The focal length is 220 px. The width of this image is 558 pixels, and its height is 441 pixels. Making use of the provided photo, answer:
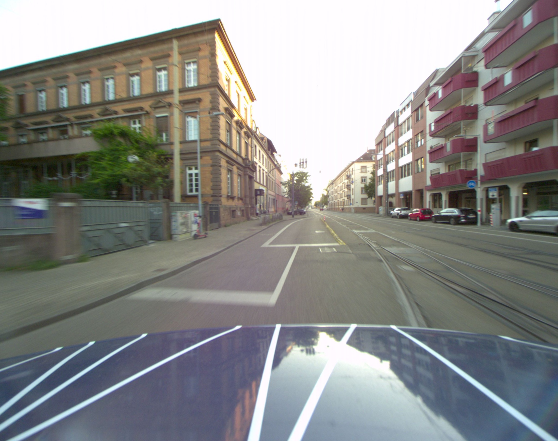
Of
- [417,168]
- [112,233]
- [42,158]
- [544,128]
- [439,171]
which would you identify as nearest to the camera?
[112,233]

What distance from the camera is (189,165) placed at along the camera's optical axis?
57.5 feet

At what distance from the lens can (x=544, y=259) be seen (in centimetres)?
680

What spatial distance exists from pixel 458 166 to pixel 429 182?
4.73 meters

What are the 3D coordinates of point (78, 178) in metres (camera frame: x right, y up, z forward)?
(-18.50, 3.85, 20.38)

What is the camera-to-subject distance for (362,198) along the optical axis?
2597 inches

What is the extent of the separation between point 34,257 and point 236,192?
1613 cm

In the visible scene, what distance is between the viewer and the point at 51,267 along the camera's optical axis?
5891 mm

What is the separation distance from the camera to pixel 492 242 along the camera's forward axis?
9978 millimetres

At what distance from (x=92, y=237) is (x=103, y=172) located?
985 cm

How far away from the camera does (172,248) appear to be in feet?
31.2

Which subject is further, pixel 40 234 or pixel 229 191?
pixel 229 191

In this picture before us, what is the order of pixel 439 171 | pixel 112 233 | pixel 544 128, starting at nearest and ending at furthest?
pixel 112 233 < pixel 544 128 < pixel 439 171

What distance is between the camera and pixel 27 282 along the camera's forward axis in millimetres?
5226

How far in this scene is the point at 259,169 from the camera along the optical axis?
3183 centimetres

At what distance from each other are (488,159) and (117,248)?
1011 inches

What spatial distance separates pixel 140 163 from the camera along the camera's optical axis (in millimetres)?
12103

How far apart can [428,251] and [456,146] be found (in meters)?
16.6

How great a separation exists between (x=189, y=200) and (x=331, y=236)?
11.4 m

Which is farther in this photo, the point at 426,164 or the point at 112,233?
the point at 426,164

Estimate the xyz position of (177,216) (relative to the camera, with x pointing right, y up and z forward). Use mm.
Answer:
(-4810, 210, 10568)

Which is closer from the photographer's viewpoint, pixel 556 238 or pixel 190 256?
pixel 190 256

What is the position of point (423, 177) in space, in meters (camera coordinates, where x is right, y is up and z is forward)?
(18.39, 5.46, 28.32)
